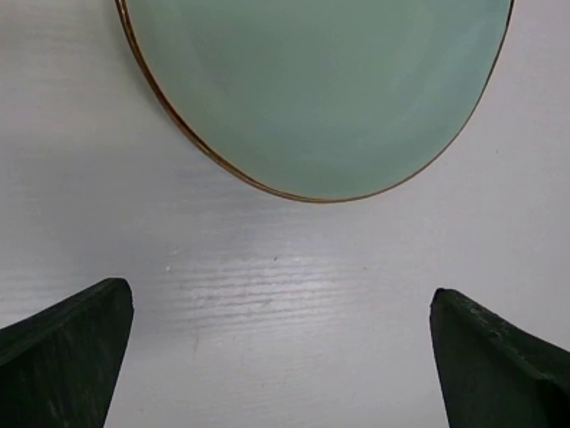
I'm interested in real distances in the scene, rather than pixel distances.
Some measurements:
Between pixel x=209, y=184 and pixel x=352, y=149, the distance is 7 cm.
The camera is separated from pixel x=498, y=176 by 34 cm.
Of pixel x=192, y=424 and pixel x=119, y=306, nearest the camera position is pixel x=119, y=306.
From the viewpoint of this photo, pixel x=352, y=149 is 26 cm away.
